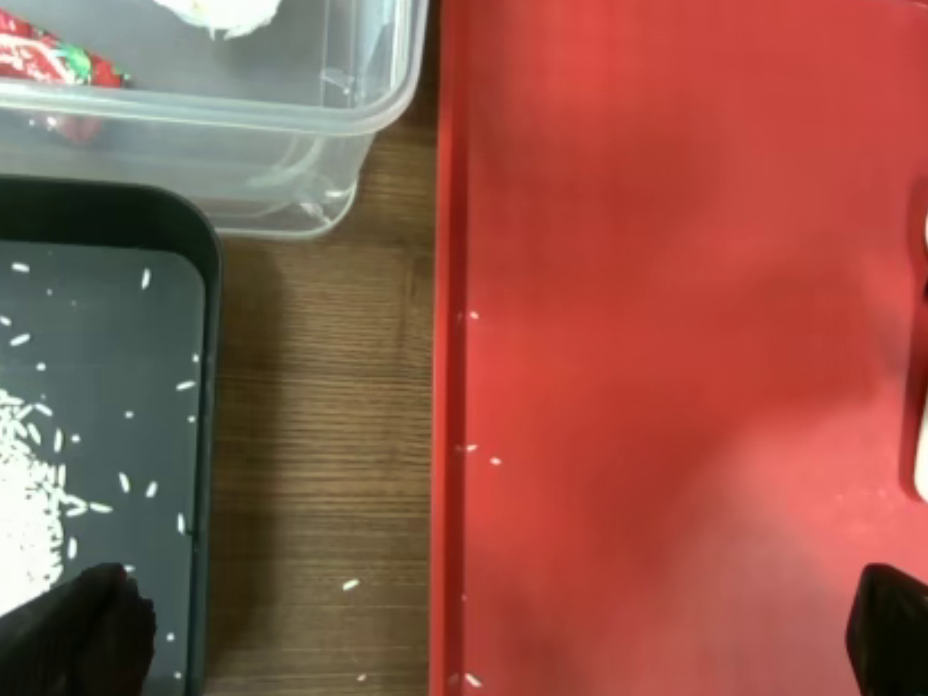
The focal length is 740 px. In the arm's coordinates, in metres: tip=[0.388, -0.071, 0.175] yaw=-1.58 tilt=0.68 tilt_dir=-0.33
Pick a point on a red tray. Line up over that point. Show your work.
Red tray: pixel (728, 93)
Where the gripper would land: (369, 519)
Error right in the picture: about 0.155 m
Error up in the picture: about 0.192 m
Picture right, in the arm's axes = (cos(yaw), sin(yaw)) = (cos(-1.58), sin(-1.58)) = (-0.009, -1.000)
Picture up, in the arm's axes = (-sin(yaw), cos(yaw)) = (1.000, -0.009)
Move = error right * picture right + error up * picture up = 0.155 * (-0.009, -1.000) + 0.192 * (1.000, -0.009) = (0.191, -0.157) m
New position = tip + move = (0.388, -0.071) + (0.191, -0.157) = (0.579, -0.228) m
Distance to move = sqrt(0.191^2 + (-0.157)^2) = 0.247 m
Lined up to begin with (within 0.02 m)? 0.247 >= 0.02, so no
